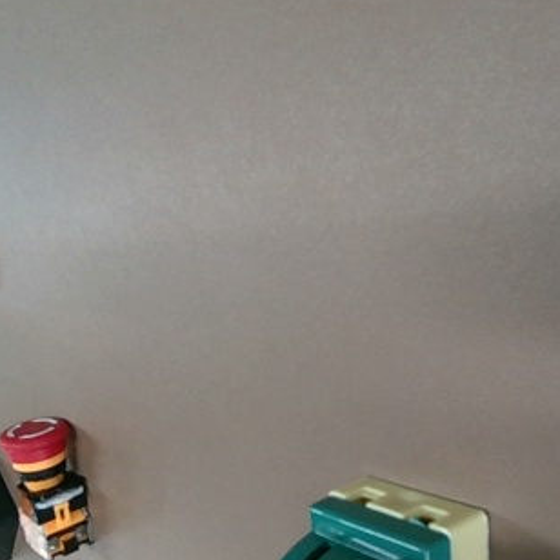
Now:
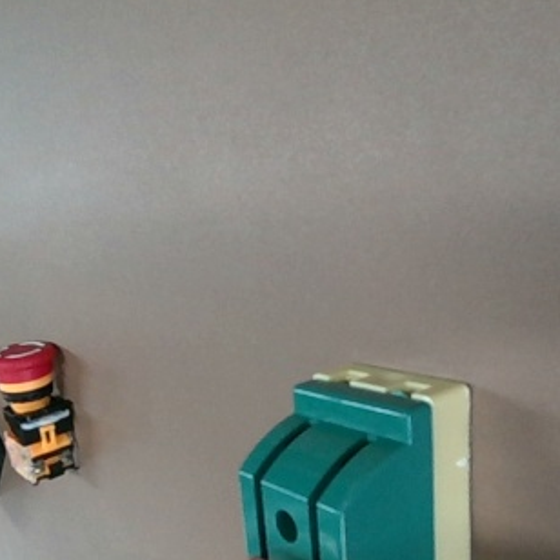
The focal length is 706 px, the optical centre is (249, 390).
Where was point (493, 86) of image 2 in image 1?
[504, 224]
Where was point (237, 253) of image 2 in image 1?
[248, 355]
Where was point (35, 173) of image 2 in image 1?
[45, 255]
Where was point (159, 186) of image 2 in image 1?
[169, 281]
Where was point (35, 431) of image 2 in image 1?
[49, 510]
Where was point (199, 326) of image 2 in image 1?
[211, 420]
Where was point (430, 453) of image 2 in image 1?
out of view
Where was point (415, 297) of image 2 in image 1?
[430, 418]
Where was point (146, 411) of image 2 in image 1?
[160, 496]
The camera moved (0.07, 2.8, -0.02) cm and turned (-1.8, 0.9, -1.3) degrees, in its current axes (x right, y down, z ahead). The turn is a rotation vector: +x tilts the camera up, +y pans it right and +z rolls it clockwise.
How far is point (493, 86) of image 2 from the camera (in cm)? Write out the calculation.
Match in image 1: (504, 224)
Lens distortion: small
Without the rotation = (504, 224) rotated by (1.8, -0.9, 1.3) degrees = (497, 207)
Parallax in y = 207 − 86 = 121 px
Pixels from centre = 207 − 390 = -183 px
Depth = (focal length × move down − pixels from centre × move ahead) ÷ parallax = (706 × 2.8 − (-183) × (-0.02)) ÷ 121 = (1976.8 − 3.66) ÷ 121 = 1973.14 ÷ 121 = 16.3 cm
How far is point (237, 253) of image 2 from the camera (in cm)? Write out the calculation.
Match in image 1: (248, 355)
Lens distortion: small
Without the rotation = (248, 355) rotated by (1.8, -0.9, 1.3) degrees = (238, 333)
Parallax in y = 333 − 253 = 80 px
Pixels from centre = 333 − 390 = -57 px
Depth = (focal length × move down − pixels from centre × move ahead) ÷ parallax = (706 × 2.8 − (-57) × (-0.02)) ÷ 80 = (1976.8 − 1.14) ÷ 80 = 1975.66 ÷ 80 = 24.7 cm
